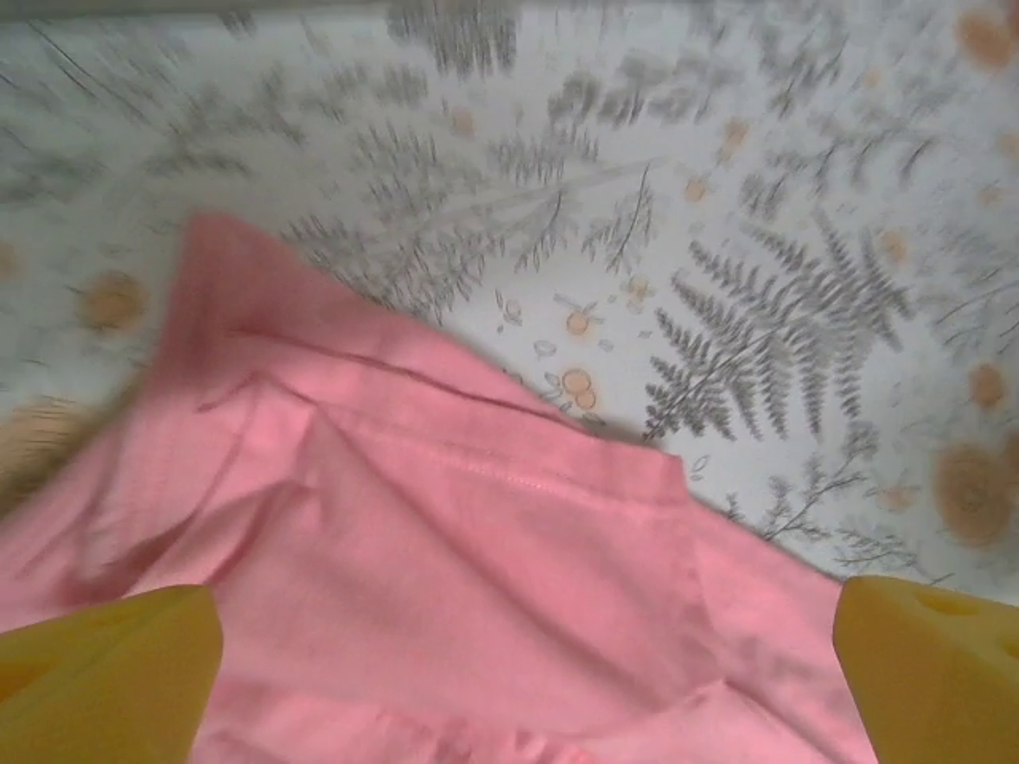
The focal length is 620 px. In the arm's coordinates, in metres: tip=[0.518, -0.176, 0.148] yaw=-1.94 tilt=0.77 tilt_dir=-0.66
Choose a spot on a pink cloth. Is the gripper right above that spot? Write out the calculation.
Pink cloth: pixel (457, 580)
Spot straight below the gripper: (432, 585)
Gap right in the image: about 0.008 m
Gap up in the image: about 0.001 m
Image right, in the arm's axes = (cos(yaw), sin(yaw)) = (cos(-1.94), sin(-1.94)) = (-0.361, -0.933)
Image up, in the arm's axes = (-sin(yaw), cos(yaw)) = (0.933, -0.361)
Move = gap right * image right + gap up * image up = 0.008 * (-0.361, -0.933) + 0.001 * (0.933, -0.361) = (-0.002, -0.008) m
New position = tip + move = (0.518, -0.176) + (-0.002, -0.008) = (0.516, -0.184) m
Distance to move = sqrt((-0.002)^2 + (-0.008)^2) = 0.008 m
Lined up (within 0.02 m)? 0.008 < 0.02, so yes
